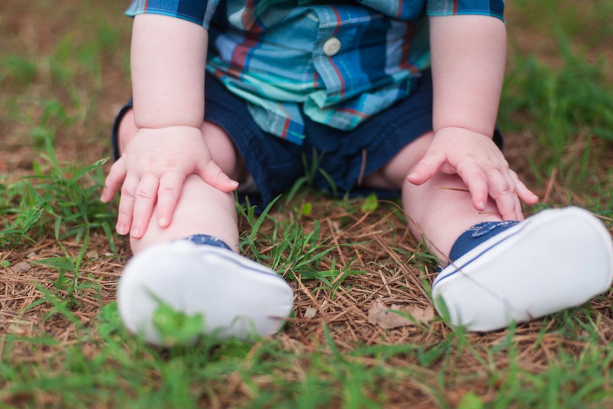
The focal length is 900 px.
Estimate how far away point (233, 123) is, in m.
0.646
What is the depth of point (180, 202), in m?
0.569
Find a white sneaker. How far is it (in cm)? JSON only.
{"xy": [528, 271], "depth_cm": 51.4}
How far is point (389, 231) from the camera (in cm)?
64.0
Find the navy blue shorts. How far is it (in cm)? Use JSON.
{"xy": [317, 144], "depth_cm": 67.4}
